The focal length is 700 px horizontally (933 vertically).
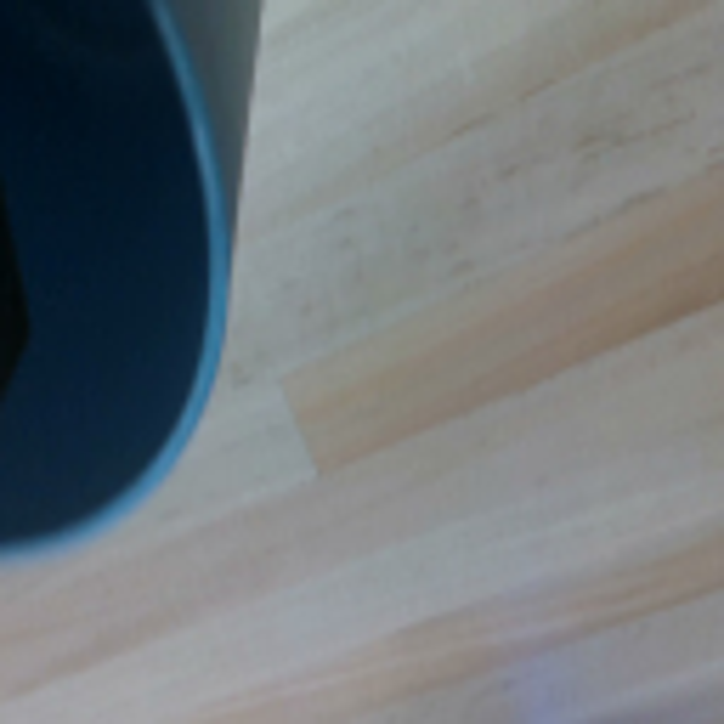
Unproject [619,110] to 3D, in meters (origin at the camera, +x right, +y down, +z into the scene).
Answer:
(0.067, -0.049, 0.184)

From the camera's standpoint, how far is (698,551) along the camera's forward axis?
0.26 m

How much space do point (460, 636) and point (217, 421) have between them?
12.3cm

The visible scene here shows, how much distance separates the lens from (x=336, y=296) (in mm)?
207

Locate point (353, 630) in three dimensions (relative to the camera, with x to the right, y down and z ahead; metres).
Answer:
(-0.004, 0.081, 0.278)

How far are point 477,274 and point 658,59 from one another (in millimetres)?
62

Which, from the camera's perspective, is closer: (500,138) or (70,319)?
(70,319)

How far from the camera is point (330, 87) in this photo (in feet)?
0.58

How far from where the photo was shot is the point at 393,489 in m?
0.24

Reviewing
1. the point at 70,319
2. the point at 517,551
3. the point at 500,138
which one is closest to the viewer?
the point at 70,319

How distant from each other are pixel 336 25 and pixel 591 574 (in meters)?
0.18

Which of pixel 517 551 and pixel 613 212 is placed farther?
pixel 517 551

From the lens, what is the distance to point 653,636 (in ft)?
0.94

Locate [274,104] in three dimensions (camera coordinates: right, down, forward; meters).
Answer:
(-0.022, -0.049, 0.178)

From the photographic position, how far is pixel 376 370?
0.723 ft

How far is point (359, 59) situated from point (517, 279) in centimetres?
6.9

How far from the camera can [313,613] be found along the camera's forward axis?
0.27 m

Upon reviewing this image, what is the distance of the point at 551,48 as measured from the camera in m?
0.17

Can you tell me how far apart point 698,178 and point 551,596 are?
0.441ft

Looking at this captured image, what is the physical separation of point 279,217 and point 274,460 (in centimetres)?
7.0

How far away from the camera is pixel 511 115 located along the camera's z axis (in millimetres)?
182

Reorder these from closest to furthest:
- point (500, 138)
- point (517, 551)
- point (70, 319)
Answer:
point (70, 319) < point (500, 138) < point (517, 551)
